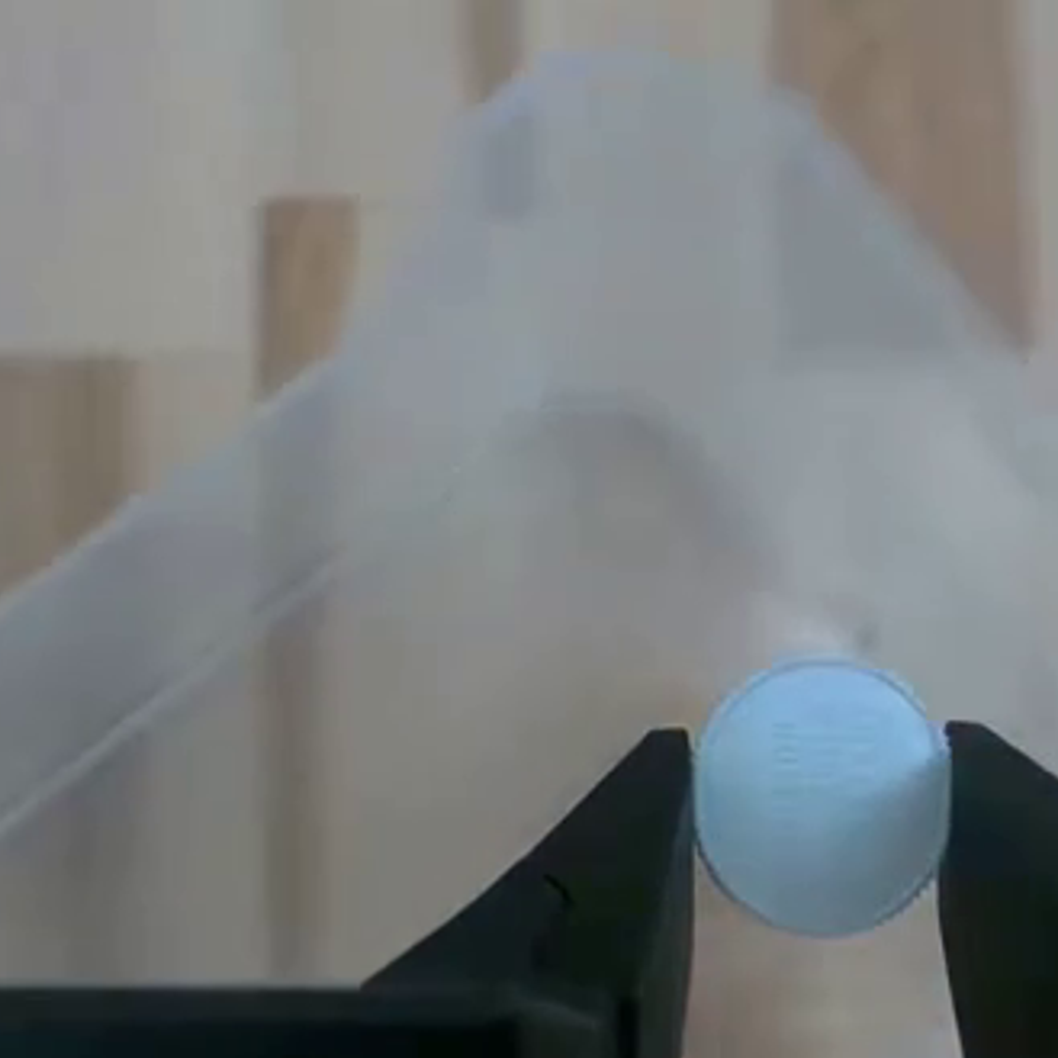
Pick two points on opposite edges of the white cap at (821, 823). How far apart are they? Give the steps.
Physical size ≈ 2.8 cm
Endpoints: (821, 660), (821, 934)
Size in the image = 934 - 660 = 274 px
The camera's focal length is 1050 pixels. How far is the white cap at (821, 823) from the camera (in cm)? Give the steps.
Distance = focal length * physical size / size in the image = 1050 * 2.8 / 274 = 10.7 cm
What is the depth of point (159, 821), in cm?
16.4
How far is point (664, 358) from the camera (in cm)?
17.8
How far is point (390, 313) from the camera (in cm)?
17.3
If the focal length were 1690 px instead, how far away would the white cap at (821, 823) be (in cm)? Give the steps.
Distance = focal length * physical size / size in the image = 1690 * 2.8 / 274 = 17.3 cm
